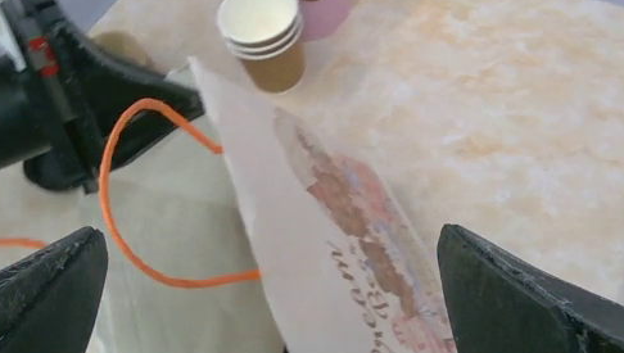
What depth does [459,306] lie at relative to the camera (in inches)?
5.37

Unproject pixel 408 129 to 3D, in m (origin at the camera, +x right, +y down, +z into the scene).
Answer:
(0.108, -0.054, 0.629)

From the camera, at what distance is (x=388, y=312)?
324 mm

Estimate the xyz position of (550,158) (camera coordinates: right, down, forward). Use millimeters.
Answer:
(247, -19, 586)

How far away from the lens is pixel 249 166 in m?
0.320

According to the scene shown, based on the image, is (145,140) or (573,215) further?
(573,215)

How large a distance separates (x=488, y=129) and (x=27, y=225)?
0.545m

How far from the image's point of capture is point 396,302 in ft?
1.113

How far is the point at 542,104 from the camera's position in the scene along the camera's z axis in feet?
2.025

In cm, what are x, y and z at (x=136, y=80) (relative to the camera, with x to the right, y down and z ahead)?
(-10.2, -5.6, 31.7)

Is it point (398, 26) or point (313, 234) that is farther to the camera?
point (398, 26)

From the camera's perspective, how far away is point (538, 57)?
0.647m

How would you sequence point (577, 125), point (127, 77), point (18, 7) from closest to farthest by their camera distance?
point (18, 7), point (127, 77), point (577, 125)

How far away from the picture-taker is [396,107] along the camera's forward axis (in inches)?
25.43

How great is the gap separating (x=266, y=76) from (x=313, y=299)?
39.8 cm

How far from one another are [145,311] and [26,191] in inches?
15.91

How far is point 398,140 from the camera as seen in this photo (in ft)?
2.051

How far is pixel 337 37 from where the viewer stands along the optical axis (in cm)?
70.8

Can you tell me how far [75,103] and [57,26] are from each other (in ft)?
0.131

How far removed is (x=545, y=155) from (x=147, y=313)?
43.4 cm

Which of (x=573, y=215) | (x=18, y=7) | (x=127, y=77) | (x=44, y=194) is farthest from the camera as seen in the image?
(x=44, y=194)

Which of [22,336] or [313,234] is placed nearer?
[22,336]

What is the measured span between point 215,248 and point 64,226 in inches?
11.15
